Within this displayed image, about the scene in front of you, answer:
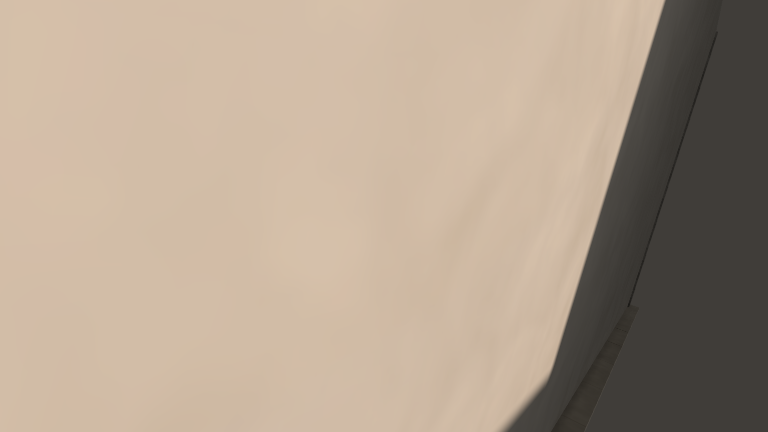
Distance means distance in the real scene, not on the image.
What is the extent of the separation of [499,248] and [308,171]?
1.514 feet

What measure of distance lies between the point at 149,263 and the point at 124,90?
0.086 m

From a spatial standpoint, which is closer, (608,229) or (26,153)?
(26,153)

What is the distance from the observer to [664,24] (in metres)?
1.513

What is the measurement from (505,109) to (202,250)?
431 millimetres

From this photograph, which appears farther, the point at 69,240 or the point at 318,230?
the point at 318,230

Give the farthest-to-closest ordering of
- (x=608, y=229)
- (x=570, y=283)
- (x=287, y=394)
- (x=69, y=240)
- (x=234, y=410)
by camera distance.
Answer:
1. (x=608, y=229)
2. (x=570, y=283)
3. (x=287, y=394)
4. (x=234, y=410)
5. (x=69, y=240)

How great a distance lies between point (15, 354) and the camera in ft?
0.622

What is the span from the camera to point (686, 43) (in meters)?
2.384

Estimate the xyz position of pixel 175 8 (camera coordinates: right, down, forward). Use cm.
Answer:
(-9.6, -9.6, 20.5)

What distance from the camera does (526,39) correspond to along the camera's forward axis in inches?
21.90

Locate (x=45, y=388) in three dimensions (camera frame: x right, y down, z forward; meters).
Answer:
(-0.155, 0.079, 0.203)

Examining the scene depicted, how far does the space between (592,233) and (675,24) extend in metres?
0.996

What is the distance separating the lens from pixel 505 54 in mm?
517

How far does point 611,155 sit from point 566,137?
0.601 m

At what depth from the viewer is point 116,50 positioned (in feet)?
0.623

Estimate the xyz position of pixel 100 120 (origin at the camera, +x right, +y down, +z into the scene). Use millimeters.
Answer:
(-123, -41, 192)

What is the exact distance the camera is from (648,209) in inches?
142.06

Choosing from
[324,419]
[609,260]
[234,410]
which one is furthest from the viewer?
[609,260]

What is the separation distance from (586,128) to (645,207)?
271.3cm

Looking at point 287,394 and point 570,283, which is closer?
point 287,394

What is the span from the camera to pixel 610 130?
1.214 meters

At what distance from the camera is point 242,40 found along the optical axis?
23.7 cm
